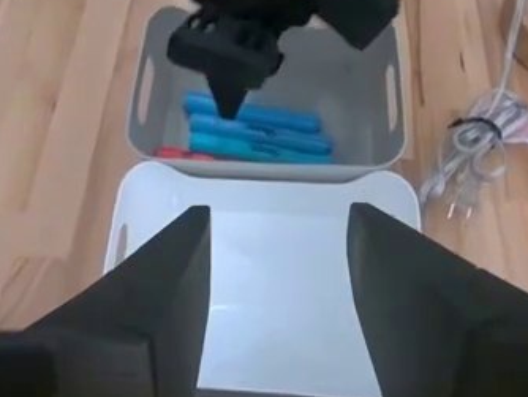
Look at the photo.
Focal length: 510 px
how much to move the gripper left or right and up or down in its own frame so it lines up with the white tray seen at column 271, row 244 It's 0.7 in to the right and 6.3 in down in the gripper's frame.
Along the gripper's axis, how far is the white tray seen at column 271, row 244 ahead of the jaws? Looks like 9.7 in.
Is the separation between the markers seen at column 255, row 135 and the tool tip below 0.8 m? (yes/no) yes
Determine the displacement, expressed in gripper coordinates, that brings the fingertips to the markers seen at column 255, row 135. The TCP reaches the markers seen at column 255, row 135 after a tool-frame translation of 0.2 in to the right, 3.6 in down and 11.8 in forward.
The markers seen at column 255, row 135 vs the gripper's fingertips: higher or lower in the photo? In the photo, the markers seen at column 255, row 135 appears higher than the gripper's fingertips.
